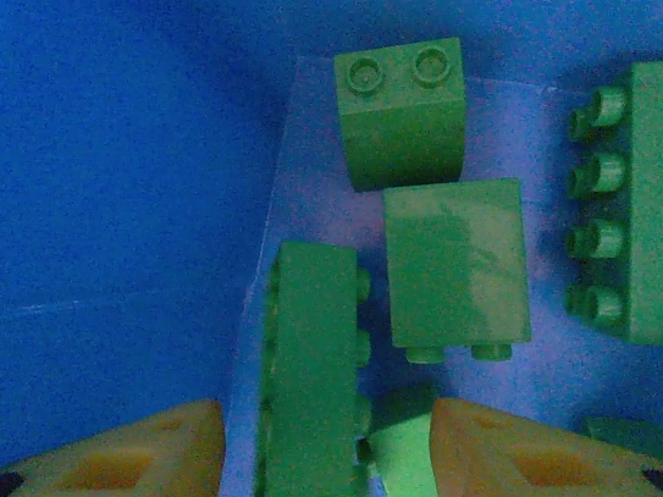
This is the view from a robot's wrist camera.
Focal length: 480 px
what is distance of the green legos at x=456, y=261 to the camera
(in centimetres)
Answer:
11.2 centimetres
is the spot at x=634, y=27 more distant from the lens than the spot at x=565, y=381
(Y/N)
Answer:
N
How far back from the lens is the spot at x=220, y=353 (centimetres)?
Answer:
13.3 centimetres
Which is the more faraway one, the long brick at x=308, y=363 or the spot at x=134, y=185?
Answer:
the long brick at x=308, y=363
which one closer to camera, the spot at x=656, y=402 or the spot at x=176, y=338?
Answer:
the spot at x=176, y=338
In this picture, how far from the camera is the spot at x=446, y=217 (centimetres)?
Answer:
11.3 centimetres
